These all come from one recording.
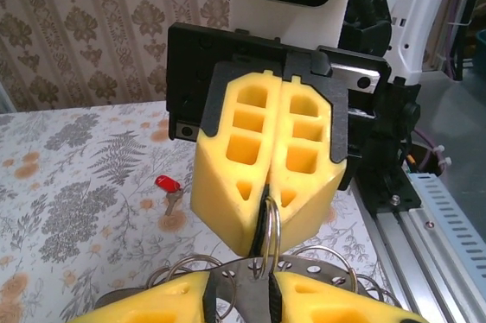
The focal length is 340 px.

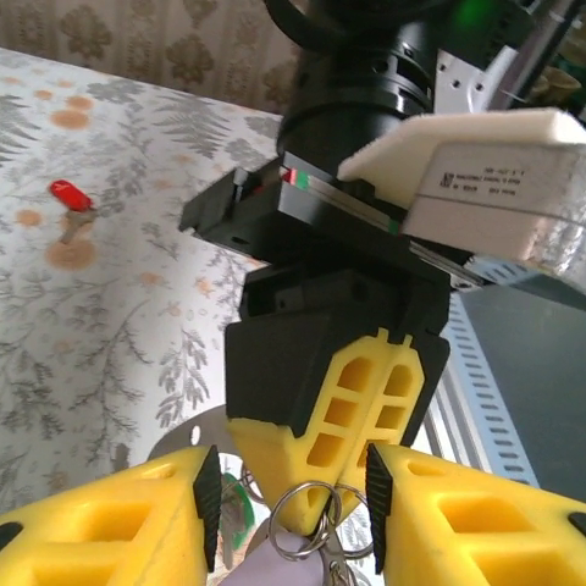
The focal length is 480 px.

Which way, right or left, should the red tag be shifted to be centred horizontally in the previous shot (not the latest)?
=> right
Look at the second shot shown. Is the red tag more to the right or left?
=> left
